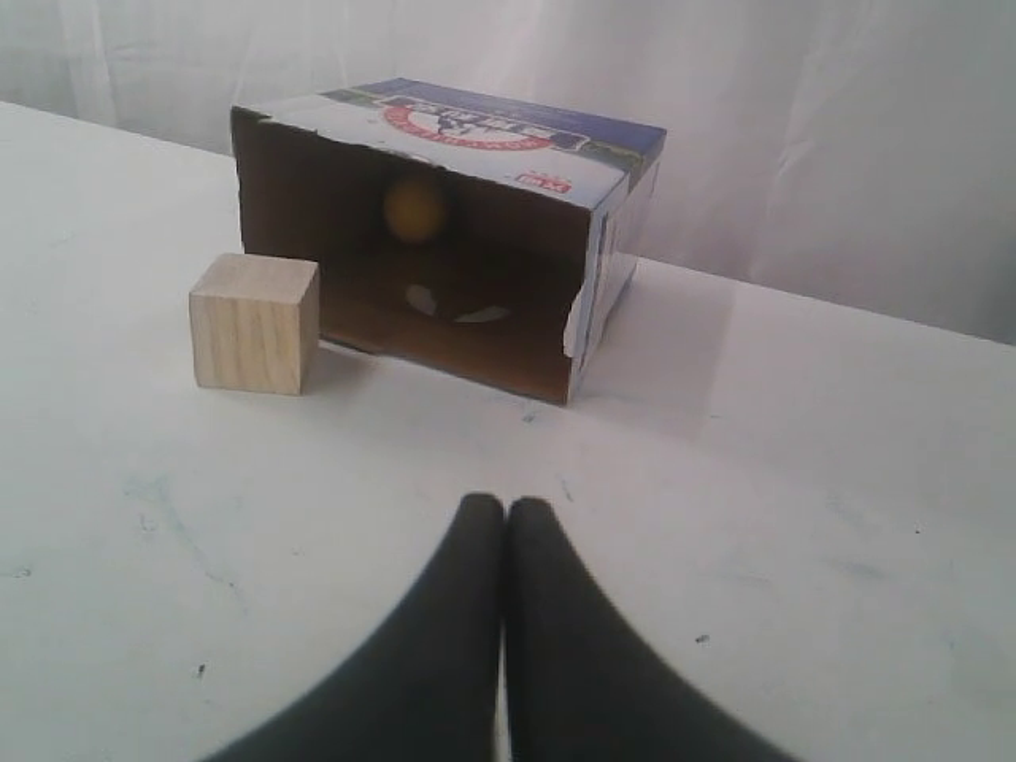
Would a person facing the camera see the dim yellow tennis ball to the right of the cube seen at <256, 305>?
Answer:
No
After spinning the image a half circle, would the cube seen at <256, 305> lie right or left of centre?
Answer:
Right
